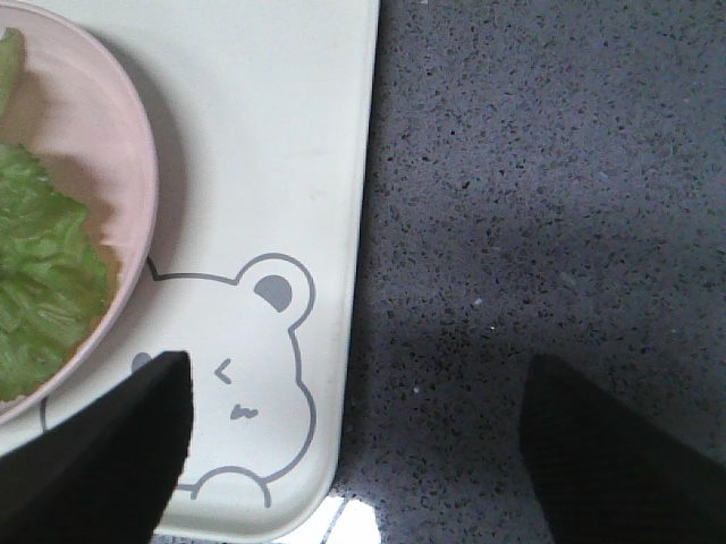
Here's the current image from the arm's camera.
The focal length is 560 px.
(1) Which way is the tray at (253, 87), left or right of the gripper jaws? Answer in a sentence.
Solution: Relative to my fingers, the tray at (253, 87) is on my left.
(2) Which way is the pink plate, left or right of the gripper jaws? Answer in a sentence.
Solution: Relative to my fingers, the pink plate is on my left.
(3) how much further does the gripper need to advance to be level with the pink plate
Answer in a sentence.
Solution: Measured along the approach axis, the fingertips are short of the pink plate by 16.5cm.
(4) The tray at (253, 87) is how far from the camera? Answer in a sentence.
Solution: The distance between the camera and the tray at (253, 87) comes out to 25.9cm.
